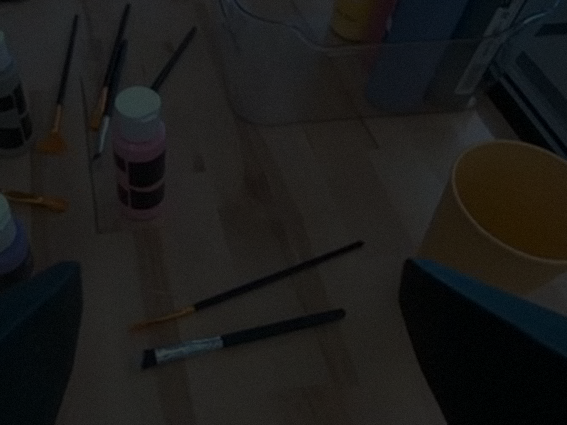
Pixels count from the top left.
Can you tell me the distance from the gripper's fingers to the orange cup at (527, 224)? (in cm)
approx. 28.5 cm
